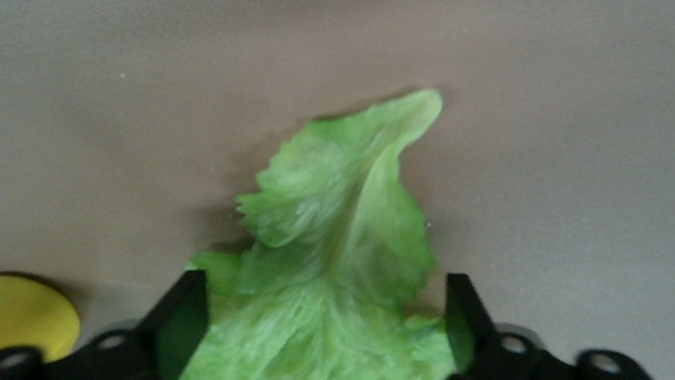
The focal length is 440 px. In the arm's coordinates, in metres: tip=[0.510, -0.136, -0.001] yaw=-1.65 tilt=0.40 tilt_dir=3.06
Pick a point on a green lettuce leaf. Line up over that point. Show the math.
Green lettuce leaf: pixel (309, 321)
Spot straight below the gripper: (330, 285)
Gap right in the picture ~ -0.006 m
Gap up in the picture ~ 0.009 m, ignoring height (the point only appears below the landing spot because of the viewpoint)
Picture right, in the arm's axes = (cos(yaw), sin(yaw)) = (cos(-1.65), sin(-1.65)) = (-0.079, -0.997)
Picture up, in the arm's axes = (-sin(yaw), cos(yaw)) = (0.997, -0.079)
Move = gap right * picture right + gap up * picture up = -0.006 * (-0.079, -0.997) + 0.009 * (0.997, -0.079) = (0.009, 0.005) m
Goal = tip + move = (0.510, -0.136) + (0.009, 0.005) = (0.519, -0.131) m
Distance to move = sqrt(0.009**2 + 0.005**2) = 0.010 m
Lined up before the move (within 0.02 m)? 0.010 < 0.02, so yes
